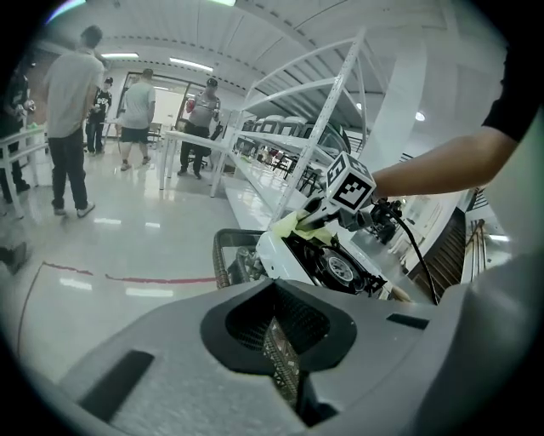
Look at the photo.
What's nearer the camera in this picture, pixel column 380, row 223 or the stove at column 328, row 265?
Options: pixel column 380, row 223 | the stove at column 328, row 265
the stove at column 328, row 265
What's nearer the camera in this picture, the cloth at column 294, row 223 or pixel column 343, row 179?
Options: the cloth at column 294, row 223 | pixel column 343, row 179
pixel column 343, row 179
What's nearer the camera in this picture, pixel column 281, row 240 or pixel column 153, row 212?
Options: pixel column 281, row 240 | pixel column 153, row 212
pixel column 281, row 240
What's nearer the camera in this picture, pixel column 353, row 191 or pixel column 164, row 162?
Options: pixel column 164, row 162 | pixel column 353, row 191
pixel column 353, row 191
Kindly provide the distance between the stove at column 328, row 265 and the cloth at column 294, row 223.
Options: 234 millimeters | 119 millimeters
119 millimeters
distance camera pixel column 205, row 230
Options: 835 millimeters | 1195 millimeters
1195 millimeters
